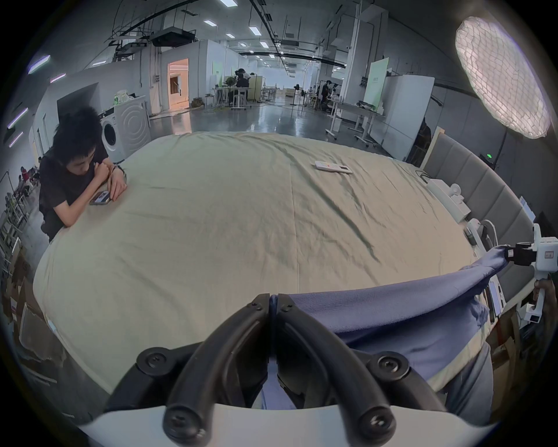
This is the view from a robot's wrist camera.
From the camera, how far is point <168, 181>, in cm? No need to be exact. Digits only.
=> 45
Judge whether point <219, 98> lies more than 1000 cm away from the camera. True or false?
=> False.
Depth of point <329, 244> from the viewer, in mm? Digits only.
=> 337
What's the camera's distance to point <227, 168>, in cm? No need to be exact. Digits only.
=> 52
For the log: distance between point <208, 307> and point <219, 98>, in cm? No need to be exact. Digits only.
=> 680
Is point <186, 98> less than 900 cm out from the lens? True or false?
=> True.
